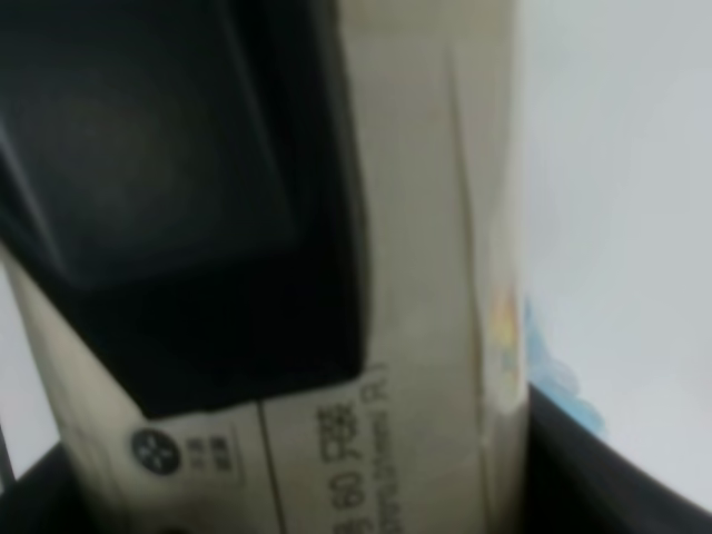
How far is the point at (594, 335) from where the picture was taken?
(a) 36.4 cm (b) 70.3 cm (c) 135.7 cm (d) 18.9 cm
a
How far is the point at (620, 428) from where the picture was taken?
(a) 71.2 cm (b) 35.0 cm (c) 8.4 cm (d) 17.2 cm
b
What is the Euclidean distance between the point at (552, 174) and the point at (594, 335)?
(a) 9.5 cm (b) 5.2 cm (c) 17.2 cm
a
